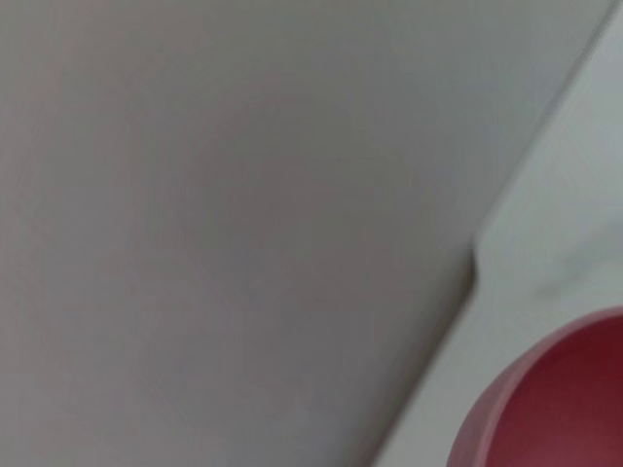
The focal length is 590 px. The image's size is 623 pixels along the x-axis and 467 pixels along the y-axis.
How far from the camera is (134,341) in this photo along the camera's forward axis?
0.984 feet

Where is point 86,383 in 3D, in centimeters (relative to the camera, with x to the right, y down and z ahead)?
(-10.5, 7.1, 28.7)

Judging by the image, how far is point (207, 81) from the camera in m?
0.294

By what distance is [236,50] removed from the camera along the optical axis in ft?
0.987

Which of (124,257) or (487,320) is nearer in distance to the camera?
(124,257)

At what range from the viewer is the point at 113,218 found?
278 millimetres

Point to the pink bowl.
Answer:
(560, 408)

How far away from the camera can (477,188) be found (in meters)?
0.480

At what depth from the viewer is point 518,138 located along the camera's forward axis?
506 millimetres

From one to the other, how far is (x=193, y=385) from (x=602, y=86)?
0.441 metres

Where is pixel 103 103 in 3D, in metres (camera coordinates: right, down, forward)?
(-0.088, -0.058, 0.262)

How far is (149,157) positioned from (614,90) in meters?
0.428

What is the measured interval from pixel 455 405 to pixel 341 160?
0.188 metres

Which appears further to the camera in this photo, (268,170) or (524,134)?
(524,134)

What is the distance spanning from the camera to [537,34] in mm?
501

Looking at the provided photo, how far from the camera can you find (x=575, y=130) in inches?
20.31

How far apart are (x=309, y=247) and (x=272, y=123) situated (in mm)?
83

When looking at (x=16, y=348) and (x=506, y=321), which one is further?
(x=506, y=321)
